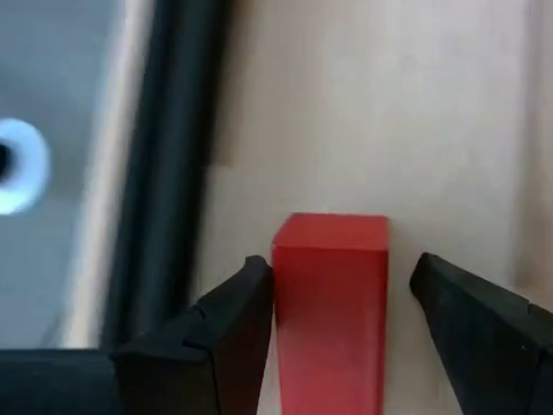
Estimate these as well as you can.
(1) Depth estimate for the red block located at 331,288, please.
Solution: 9.0 centimeters
(2) Between pixel 218,89 and pixel 480,212, which is further from where the shot was taken?
Solution: pixel 218,89
(3) From where this photo was taken, how far away is pixel 258,23?
Solution: 11.4 centimeters
(4) Estimate the camera's range to pixel 165,21.
Solution: 12.0 centimeters
